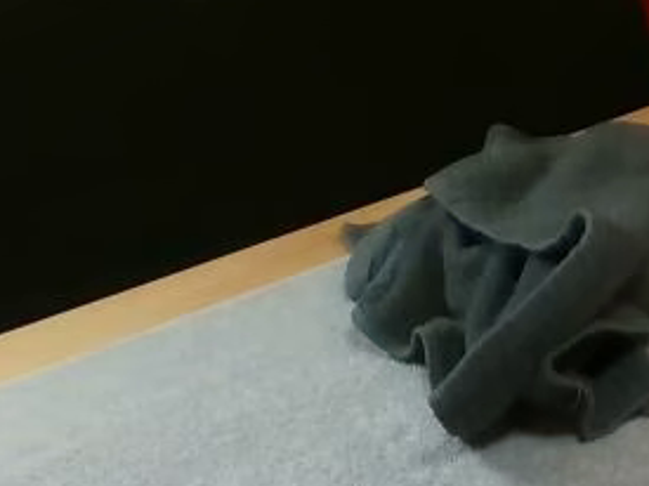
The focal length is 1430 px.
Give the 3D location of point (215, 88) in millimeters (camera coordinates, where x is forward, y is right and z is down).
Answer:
(1296, -96, -136)

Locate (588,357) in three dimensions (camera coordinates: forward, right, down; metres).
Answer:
(0.673, 0.125, 0.054)

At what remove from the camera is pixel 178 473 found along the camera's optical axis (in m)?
0.672

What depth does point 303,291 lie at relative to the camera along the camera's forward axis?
2.679 ft

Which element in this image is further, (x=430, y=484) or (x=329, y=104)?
(x=329, y=104)

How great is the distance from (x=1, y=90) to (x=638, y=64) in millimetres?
682

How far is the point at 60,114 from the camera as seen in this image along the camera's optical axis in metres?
1.234

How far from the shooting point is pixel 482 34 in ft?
4.637

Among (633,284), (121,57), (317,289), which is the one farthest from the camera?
(121,57)

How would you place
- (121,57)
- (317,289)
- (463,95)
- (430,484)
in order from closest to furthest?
(430,484) → (317,289) → (121,57) → (463,95)

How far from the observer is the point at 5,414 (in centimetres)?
73.6

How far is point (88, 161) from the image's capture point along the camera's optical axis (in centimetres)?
125.9

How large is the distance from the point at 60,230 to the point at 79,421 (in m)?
0.564

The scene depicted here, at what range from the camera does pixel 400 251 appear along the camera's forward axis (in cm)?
79.2

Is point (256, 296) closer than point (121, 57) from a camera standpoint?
Yes

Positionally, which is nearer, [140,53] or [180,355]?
[180,355]

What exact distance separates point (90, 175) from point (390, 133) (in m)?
0.302

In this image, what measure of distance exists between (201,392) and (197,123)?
59.4 cm

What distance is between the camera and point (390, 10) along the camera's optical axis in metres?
1.355

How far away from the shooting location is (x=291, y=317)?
79.2 cm

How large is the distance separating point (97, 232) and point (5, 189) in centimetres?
9.2

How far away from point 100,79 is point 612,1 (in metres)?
0.556

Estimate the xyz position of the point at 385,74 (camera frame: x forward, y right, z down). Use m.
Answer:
(1.373, 0.058, -0.158)
